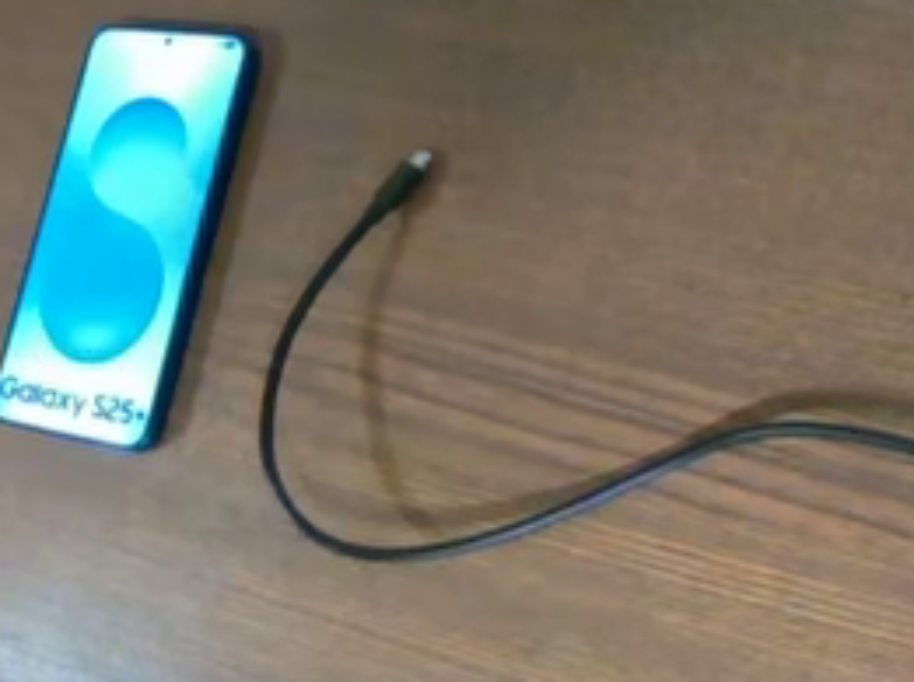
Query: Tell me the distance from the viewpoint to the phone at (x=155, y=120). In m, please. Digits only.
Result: 0.428
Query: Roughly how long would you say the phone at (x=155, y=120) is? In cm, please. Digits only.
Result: 16.0
